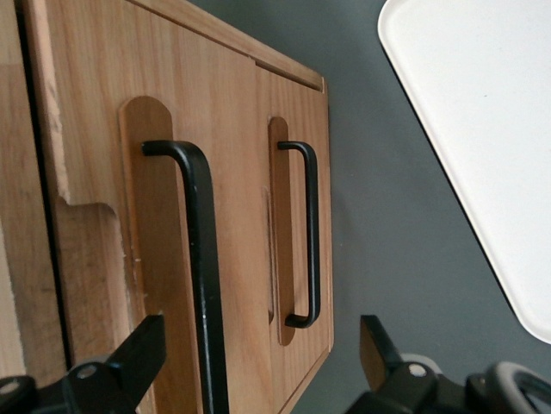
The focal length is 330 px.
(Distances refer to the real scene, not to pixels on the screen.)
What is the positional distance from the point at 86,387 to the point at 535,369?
0.409 meters

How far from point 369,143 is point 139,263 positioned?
0.299 meters

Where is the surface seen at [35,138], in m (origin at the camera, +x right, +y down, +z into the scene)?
(-0.097, -0.027, 0.130)

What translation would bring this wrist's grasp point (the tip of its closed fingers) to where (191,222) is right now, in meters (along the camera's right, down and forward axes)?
(-0.029, -0.046, -0.007)

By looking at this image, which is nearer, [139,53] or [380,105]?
[139,53]

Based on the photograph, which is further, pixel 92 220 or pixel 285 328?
pixel 285 328

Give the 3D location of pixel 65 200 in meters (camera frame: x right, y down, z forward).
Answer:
(-0.089, -0.003, 0.136)

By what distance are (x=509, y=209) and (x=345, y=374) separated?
0.934ft

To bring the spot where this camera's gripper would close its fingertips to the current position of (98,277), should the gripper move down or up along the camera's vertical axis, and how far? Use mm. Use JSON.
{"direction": "up", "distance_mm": 21}

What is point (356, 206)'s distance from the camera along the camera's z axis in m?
0.398

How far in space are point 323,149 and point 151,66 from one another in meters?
0.249

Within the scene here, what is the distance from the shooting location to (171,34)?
0.175 meters

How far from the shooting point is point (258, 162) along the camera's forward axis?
0.855 ft

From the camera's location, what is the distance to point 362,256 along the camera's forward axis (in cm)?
40.5

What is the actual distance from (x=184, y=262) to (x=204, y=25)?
5.60 inches

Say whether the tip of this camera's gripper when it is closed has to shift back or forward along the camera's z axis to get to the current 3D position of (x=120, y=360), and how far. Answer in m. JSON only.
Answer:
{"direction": "back", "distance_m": 0.047}

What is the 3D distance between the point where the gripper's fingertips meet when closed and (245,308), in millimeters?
94

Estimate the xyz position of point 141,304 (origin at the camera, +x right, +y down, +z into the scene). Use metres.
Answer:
(-0.066, 0.046, 0.157)

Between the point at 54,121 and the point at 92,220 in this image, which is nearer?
the point at 54,121

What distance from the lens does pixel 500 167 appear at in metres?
0.320

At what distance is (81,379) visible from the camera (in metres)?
0.096

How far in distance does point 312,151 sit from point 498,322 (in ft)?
0.874

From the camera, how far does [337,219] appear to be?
0.413m

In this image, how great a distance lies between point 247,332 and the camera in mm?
247

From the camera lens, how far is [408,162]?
362 millimetres

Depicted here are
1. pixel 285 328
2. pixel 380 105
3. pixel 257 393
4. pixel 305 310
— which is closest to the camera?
pixel 257 393

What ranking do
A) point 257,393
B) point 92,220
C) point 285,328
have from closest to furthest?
point 92,220 → point 257,393 → point 285,328
